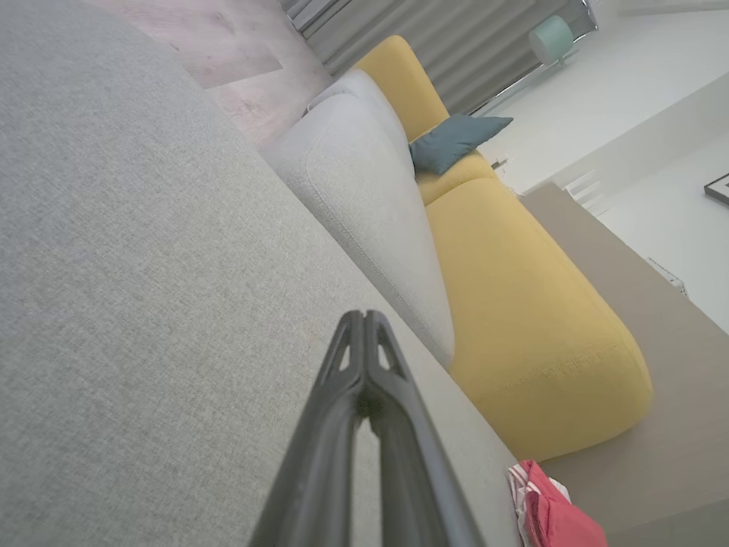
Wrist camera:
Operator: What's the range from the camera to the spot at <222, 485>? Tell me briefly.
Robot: The camera is 0.17 m from the spot at <222, 485>.
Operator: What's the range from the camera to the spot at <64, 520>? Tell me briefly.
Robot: The camera is 0.12 m from the spot at <64, 520>.
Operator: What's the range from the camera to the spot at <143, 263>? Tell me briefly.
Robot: The camera is 0.20 m from the spot at <143, 263>.
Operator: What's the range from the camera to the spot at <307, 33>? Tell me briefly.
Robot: The camera is 3.24 m from the spot at <307, 33>.
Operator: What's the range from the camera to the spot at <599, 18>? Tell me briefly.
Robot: The camera is 3.15 m from the spot at <599, 18>.
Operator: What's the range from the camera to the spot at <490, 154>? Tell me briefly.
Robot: The camera is 2.59 m from the spot at <490, 154>.
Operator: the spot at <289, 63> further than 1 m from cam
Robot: Yes
